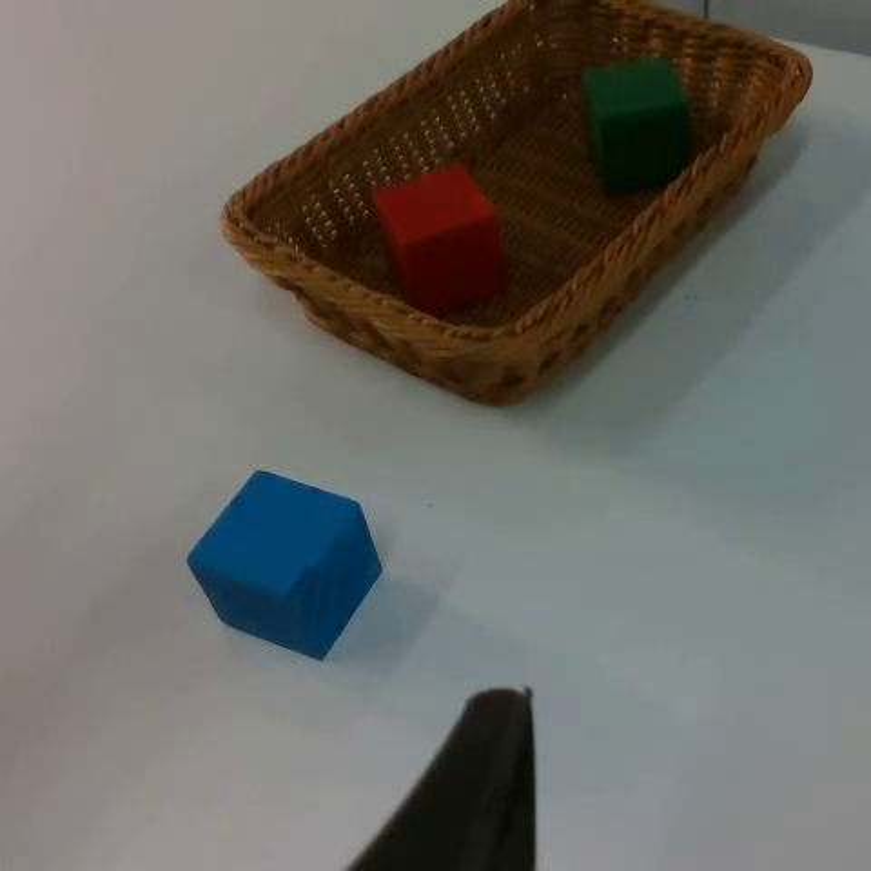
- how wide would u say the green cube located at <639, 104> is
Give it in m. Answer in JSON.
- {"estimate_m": 0.054}
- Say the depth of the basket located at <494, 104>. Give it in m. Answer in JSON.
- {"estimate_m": 0.657}
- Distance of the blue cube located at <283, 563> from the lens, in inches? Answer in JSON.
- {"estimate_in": 16.6}
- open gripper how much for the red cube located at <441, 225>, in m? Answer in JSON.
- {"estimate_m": 0.053}
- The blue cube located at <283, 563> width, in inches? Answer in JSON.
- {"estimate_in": 2.6}
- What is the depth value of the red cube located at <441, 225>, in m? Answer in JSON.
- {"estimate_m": 0.526}
